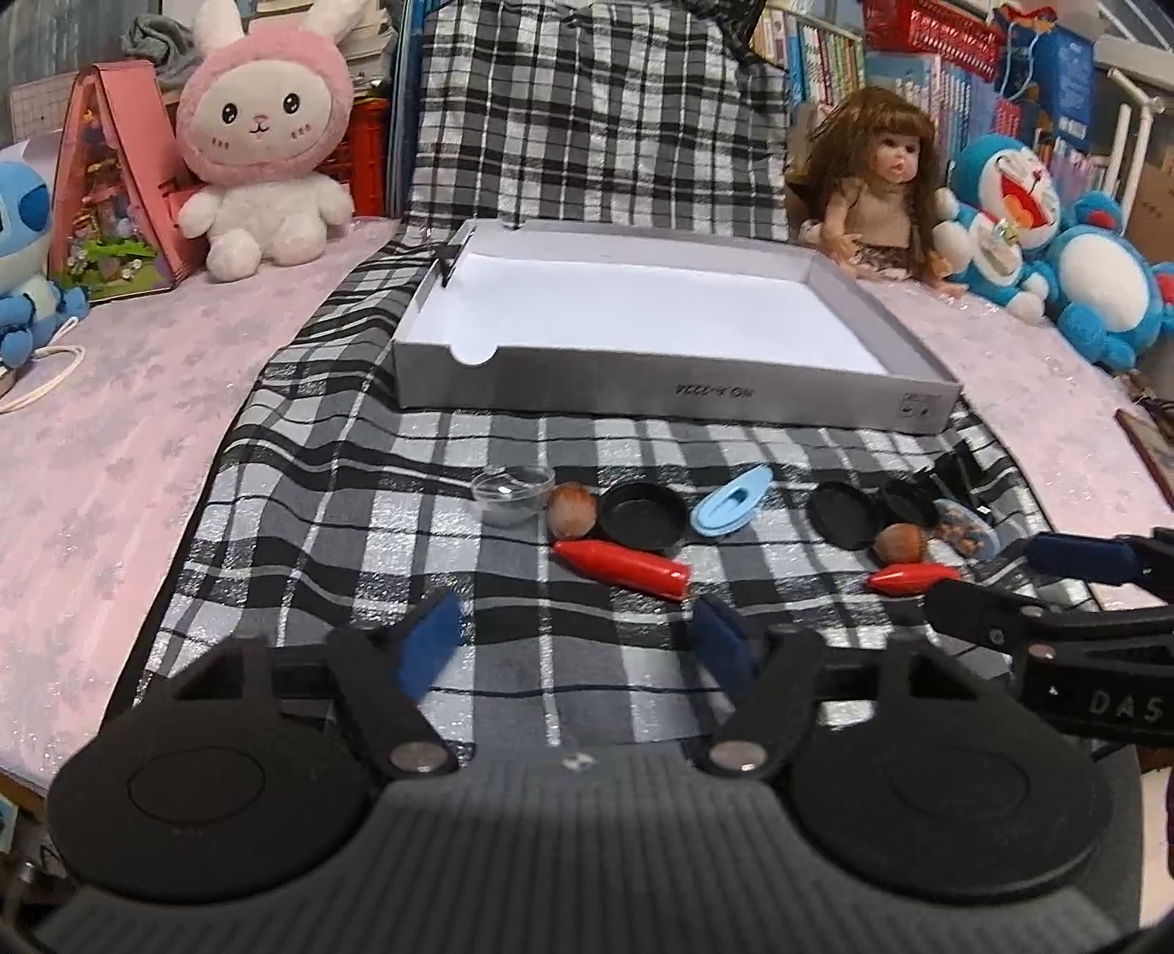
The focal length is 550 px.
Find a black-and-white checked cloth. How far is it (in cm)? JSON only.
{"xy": [308, 557], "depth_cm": 17.1}
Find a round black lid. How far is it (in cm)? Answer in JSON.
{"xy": [642, 514], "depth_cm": 19.9}
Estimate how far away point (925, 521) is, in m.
0.210
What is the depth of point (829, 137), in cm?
47.2
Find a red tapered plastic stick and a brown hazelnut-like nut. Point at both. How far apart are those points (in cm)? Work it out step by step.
Red tapered plastic stick: pixel (621, 570), depth ≈ 17.6 cm
Brown hazelnut-like nut: pixel (571, 507), depth ≈ 18.8 cm
Difference in the image plane ≈ 2.6 cm
Depth difference = 18.8 − 17.6 = 1.2 cm
Distance = √(difference in the image plane² + depth difference²) = √(2.6² + 1.2²) = 2.9 cm
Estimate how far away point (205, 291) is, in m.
0.373
